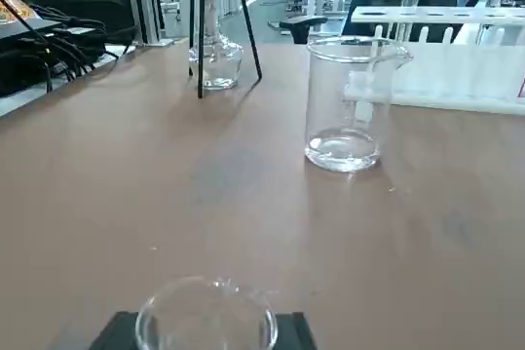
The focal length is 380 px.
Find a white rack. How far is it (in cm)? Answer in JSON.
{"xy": [475, 75], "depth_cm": 43.7}
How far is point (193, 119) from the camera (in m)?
0.448
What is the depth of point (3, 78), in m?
0.574
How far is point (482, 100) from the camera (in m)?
0.438
